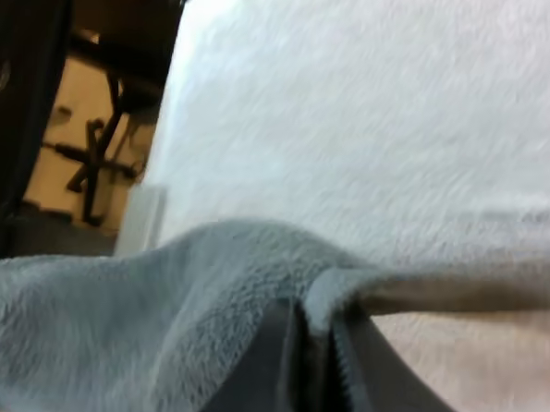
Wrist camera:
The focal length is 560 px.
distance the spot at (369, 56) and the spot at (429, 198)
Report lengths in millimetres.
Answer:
Around 163 millimeters.
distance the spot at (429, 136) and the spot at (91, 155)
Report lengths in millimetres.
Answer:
Around 2706 millimeters.
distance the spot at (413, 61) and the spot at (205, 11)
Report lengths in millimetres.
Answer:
Around 421 millimeters.
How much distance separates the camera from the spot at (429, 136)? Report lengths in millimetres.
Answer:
Around 450 millimeters.
